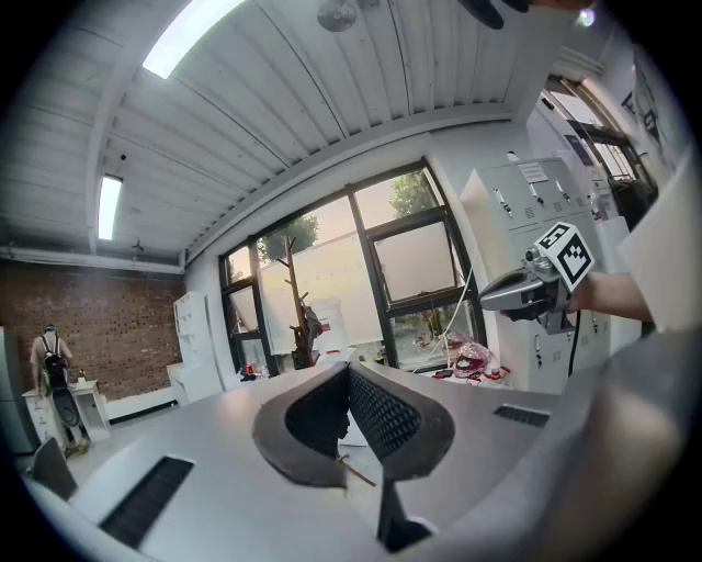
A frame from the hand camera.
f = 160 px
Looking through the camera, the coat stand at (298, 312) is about 926mm away.
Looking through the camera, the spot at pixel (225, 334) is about 2446mm away.
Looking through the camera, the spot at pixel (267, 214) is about 2013mm away.
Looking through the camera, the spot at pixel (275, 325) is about 2220mm away.
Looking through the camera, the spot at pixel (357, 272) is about 1841mm away.
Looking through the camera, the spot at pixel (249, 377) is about 2139mm away.
